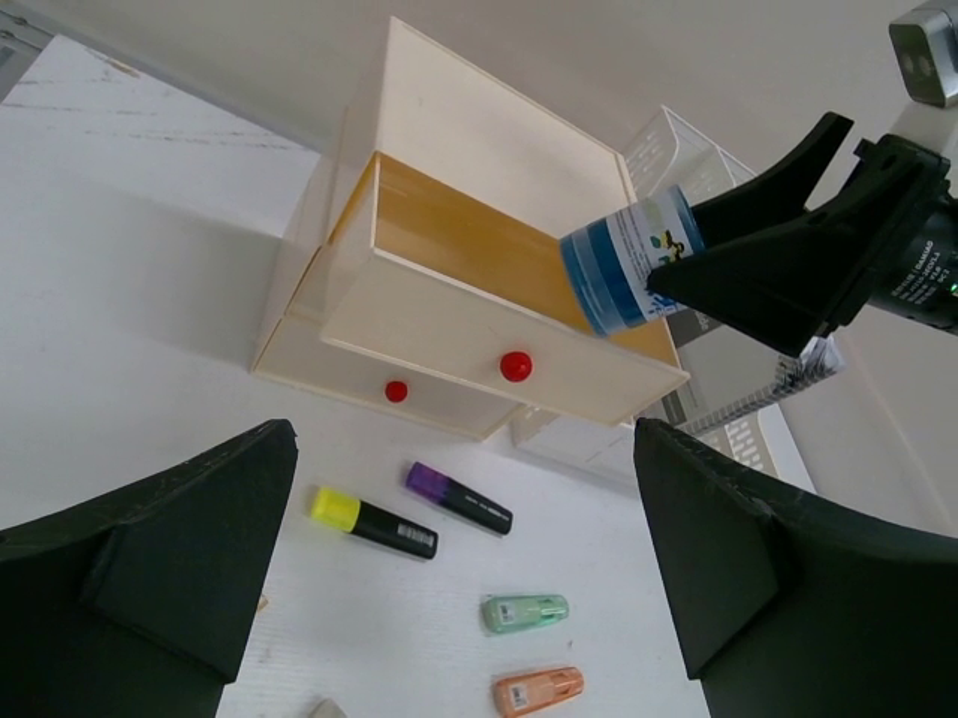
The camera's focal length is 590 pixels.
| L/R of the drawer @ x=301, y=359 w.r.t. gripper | Left |
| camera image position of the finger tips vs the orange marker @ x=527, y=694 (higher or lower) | Higher |
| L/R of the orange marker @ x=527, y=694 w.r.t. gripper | Right |
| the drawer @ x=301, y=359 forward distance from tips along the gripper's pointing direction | 0.21 m |
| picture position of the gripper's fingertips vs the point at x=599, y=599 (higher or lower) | Higher |
